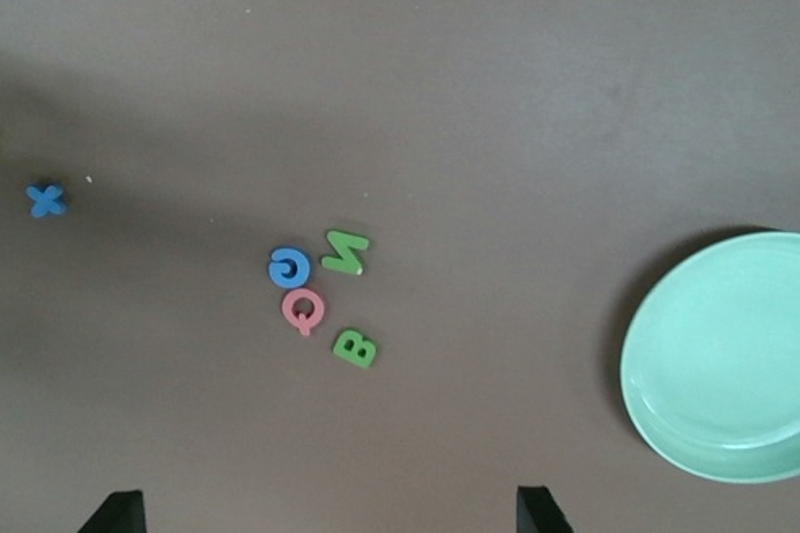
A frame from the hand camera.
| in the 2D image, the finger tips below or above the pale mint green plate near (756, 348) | below |
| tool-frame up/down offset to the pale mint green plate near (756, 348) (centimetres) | down: 3.6 |
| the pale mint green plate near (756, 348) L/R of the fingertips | right |
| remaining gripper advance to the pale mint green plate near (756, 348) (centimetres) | 30.7 |
